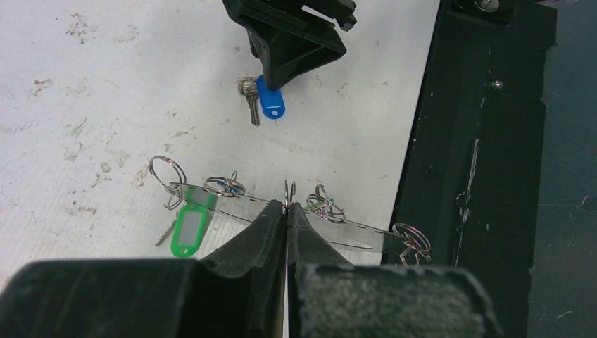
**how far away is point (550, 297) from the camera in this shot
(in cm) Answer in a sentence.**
Its depth is about 27.0 centimetres.

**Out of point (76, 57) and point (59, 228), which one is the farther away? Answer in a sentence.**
It would be point (76, 57).

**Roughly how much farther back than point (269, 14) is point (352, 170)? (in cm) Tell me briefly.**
Looks like 11.3 centimetres.

